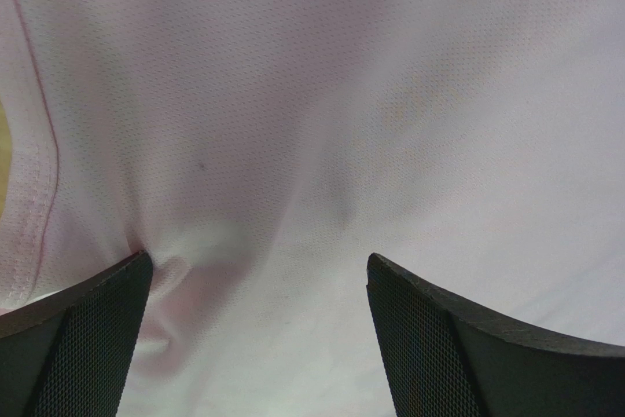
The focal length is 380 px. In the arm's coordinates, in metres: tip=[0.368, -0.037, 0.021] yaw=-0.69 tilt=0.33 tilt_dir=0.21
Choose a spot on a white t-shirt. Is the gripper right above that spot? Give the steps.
White t-shirt: pixel (261, 138)
Spot straight below the gripper: (251, 239)
Error right in the image ≈ 0.003 m
Error up in the image ≈ 0.047 m
Image right, in the arm's axes = (cos(yaw), sin(yaw)) = (cos(-0.69), sin(-0.69)) = (0.771, -0.637)
Image up, in the arm's axes = (-sin(yaw), cos(yaw)) = (0.637, 0.771)
Move = error right × image right + error up × image up = 0.003 × (0.771, -0.637) + 0.047 × (0.637, 0.771) = (0.032, 0.034) m
New position = tip + move = (0.368, -0.037) + (0.032, 0.034) = (0.400, -0.003) m
Distance to move = √(0.032² + 0.034²) = 0.047 m
Lined up (within 0.02 m)? 0.047 ≥ 0.02, so no
